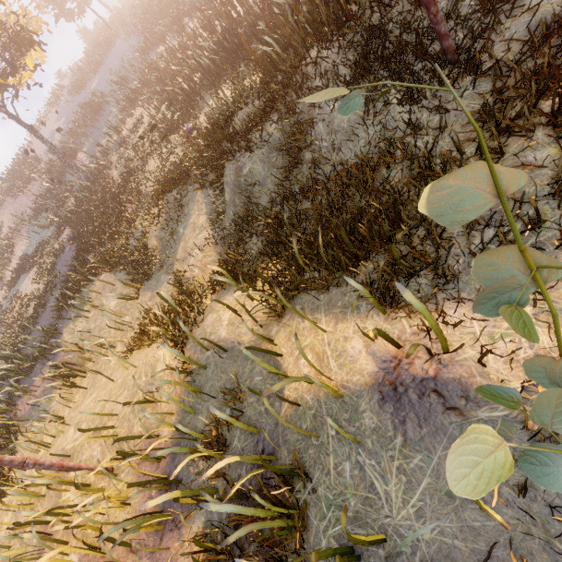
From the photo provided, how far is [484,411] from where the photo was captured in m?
2.72

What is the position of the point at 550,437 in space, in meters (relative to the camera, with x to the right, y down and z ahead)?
(2.16, 1.26, 2.40)

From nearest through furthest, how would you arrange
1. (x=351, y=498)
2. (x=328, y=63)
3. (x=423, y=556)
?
(x=423, y=556), (x=351, y=498), (x=328, y=63)

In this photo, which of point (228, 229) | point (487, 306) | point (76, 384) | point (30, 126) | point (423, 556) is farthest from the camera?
point (30, 126)

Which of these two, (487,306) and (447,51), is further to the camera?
(447,51)

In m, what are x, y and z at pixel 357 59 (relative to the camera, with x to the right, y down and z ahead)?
(1.57, -4.55, 6.03)

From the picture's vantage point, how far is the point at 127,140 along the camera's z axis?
66.0ft

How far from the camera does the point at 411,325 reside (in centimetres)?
343

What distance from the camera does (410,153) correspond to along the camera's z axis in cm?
507

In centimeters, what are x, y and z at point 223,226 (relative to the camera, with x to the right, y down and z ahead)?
(-176, -167, 904)

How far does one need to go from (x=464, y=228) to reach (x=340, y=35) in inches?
205

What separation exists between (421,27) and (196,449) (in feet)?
26.9

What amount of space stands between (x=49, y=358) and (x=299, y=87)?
13.9 m

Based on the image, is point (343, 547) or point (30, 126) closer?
point (343, 547)

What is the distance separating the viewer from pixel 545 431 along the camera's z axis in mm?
2431

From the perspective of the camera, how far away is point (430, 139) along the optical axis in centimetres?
486

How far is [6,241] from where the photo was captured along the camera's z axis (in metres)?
29.7

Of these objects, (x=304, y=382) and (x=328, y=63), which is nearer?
(x=304, y=382)

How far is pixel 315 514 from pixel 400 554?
36.3 inches

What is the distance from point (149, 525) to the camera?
15.9ft

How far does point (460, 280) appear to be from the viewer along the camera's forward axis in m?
3.32

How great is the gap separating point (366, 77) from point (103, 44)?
4872cm

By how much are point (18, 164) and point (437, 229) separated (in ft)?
179
